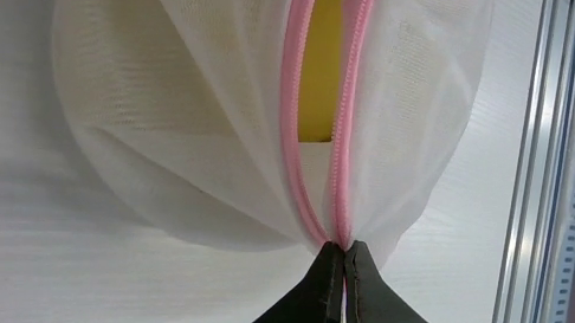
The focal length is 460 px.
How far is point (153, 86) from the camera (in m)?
0.173
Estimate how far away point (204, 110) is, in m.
0.171
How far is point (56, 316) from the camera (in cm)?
18.7
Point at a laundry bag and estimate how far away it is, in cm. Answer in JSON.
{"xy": [269, 70], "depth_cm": 12.8}
